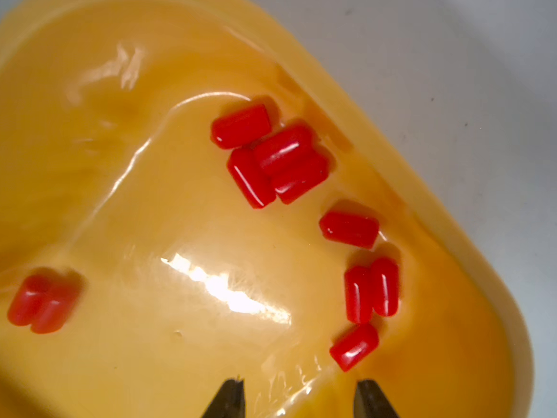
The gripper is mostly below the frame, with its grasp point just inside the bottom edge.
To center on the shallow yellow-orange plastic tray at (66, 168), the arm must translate left.
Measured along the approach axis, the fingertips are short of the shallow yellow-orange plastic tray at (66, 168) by 5.4 centimetres.
